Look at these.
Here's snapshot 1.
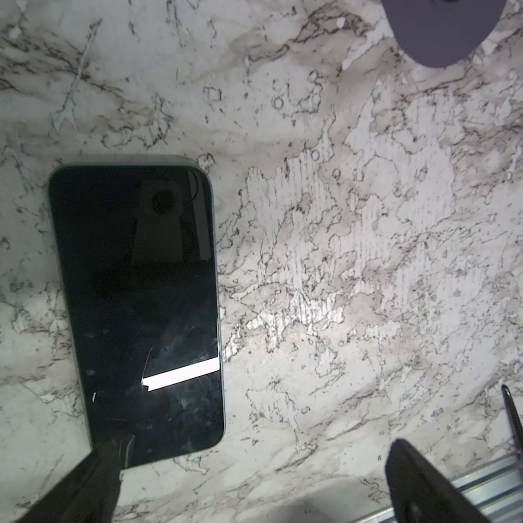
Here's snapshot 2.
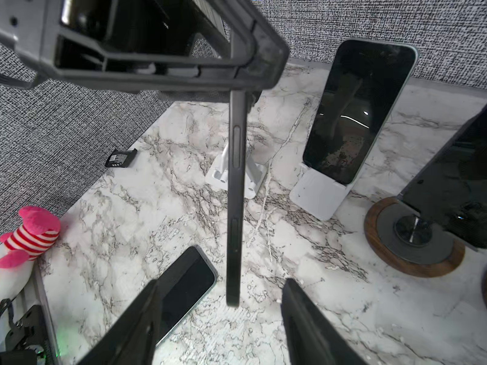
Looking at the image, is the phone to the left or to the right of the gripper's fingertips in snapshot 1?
left

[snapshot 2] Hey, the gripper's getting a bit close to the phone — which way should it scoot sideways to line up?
right

